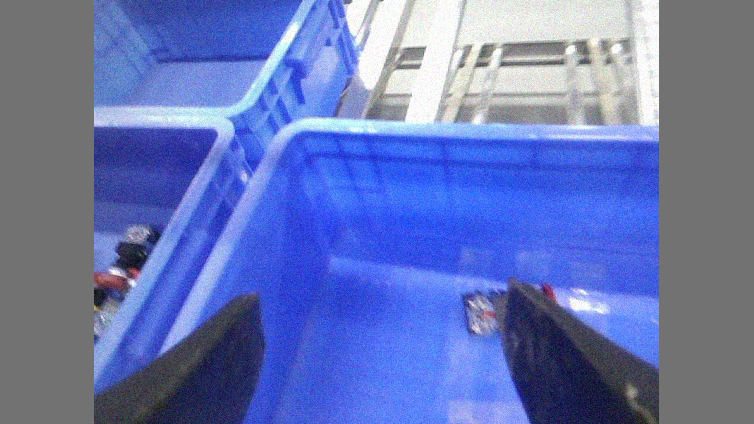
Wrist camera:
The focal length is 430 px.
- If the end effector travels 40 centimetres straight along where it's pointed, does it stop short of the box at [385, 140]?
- no
